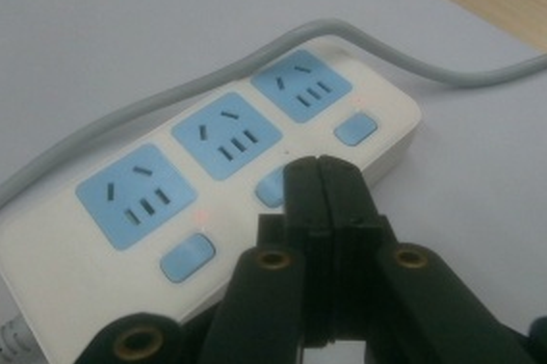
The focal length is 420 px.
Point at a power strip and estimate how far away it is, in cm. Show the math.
Location: (234, 137)
Edges: (25, 315), (393, 85)
Size in pixels = √((393 − 25)² + (315 − 85)²) = 434 px
Physical size ≈ 16.4 cm
Distance from the camera = focal length × physical size / size in pixels = 420 × 16.4 / 434 = 15.9 cm
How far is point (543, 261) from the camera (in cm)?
17.5
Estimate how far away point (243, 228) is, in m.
0.148
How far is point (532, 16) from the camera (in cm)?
28.3
